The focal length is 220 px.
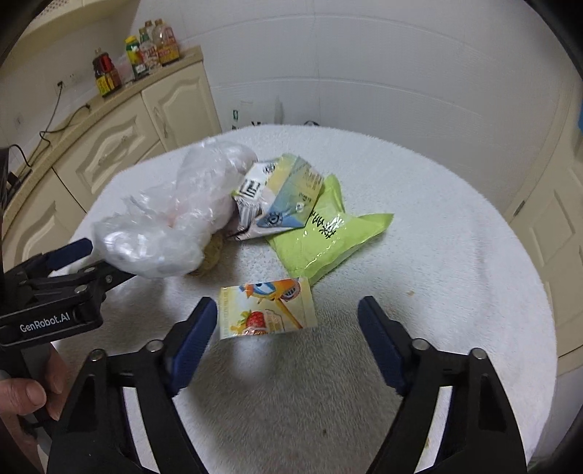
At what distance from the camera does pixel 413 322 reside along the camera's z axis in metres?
0.11

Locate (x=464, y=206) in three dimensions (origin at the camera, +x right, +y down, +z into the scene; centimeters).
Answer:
(16.5, -3.0, 15.8)

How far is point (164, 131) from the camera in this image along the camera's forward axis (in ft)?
2.26

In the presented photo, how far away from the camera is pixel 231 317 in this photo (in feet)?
0.37

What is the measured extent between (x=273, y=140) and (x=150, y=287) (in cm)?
17.9

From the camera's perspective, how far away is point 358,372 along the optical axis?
0.329 feet

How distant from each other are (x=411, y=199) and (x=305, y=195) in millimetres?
96

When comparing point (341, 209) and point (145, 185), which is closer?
point (341, 209)

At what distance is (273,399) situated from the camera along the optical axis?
0.10 meters

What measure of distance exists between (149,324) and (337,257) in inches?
5.08

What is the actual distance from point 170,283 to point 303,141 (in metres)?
0.18

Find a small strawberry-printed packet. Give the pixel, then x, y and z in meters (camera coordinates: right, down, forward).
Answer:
(268, 308), at (-0.009, 0.037, 0.115)

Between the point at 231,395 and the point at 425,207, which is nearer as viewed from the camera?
the point at 231,395

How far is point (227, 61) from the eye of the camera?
71.1 cm

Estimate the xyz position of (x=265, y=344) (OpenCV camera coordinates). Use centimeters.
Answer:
(-1.1, 5.7, 11.3)

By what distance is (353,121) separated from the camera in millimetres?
830

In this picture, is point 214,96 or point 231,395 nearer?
point 231,395

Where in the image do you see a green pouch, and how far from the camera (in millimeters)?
[328,237], 129 millimeters

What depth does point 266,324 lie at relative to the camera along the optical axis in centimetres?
11.0
